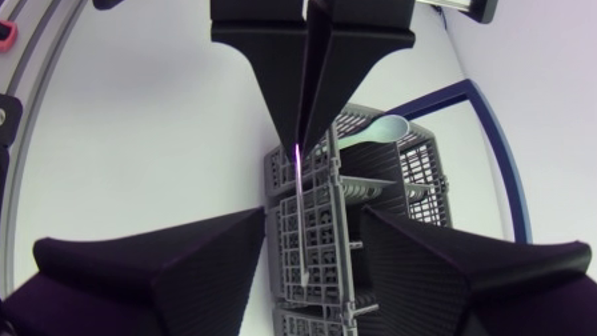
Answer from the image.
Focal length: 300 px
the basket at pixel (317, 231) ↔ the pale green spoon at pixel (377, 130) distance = 0.107 m
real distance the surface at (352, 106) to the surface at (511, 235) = 0.651 m
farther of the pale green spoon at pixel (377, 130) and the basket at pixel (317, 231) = the pale green spoon
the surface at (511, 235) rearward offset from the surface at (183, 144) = 0.337 m
